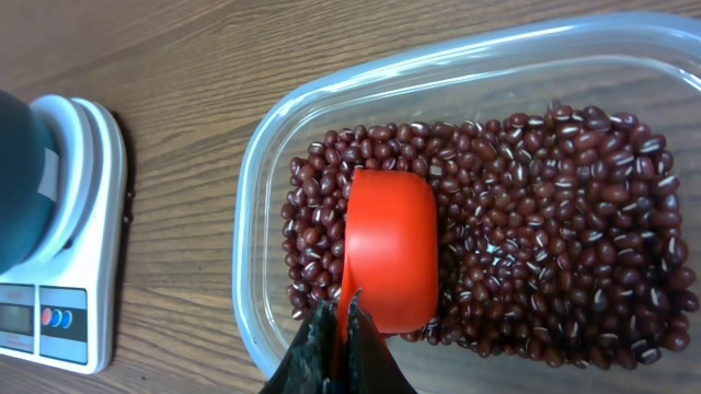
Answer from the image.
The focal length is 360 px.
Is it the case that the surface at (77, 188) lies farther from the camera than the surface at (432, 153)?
Yep
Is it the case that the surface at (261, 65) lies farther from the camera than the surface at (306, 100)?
Yep
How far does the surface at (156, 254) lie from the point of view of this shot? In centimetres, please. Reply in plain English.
Measured from the camera, the surface at (156, 254) is 26.5cm away.
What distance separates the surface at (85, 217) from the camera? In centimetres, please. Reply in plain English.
In this image, the depth of the surface at (85, 217) is roughly 26.7cm.
